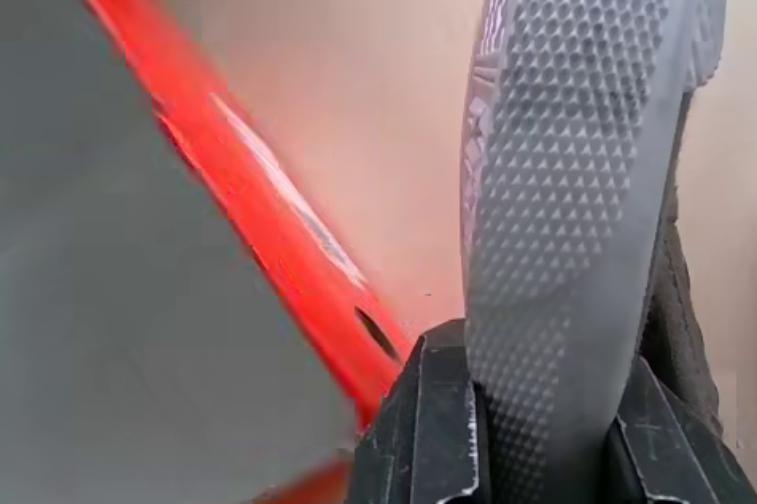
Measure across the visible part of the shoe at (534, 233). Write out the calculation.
Real size ≈ 2.0 cm
Endpoints: (462, 216), (651, 262)
Size in the image = √((651 − 462)² + (262 − 216)²) = 195 px
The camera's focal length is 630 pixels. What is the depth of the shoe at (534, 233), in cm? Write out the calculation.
Distance = focal length × real size ÷ size in the image = 630 × 2.0 ÷ 195 = 6.5 cm
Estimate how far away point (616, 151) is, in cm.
6.2
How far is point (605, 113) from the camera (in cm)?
6.2
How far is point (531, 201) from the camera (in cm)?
6.3
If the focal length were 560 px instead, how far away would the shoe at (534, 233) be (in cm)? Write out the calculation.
Distance = focal length × real size ÷ size in the image = 560 × 2.0 ÷ 195 = 5.7 cm
